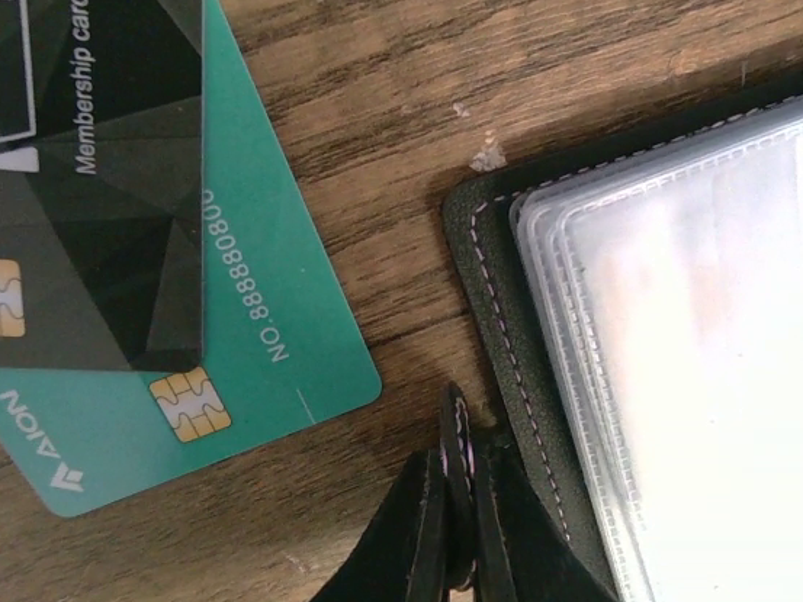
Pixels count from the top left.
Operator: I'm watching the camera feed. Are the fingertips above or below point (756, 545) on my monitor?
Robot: Above.
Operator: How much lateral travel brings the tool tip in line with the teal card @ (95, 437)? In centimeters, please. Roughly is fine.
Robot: 5 cm left.
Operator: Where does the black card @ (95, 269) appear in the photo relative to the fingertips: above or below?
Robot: Above.
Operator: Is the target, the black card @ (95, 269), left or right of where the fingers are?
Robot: Left.
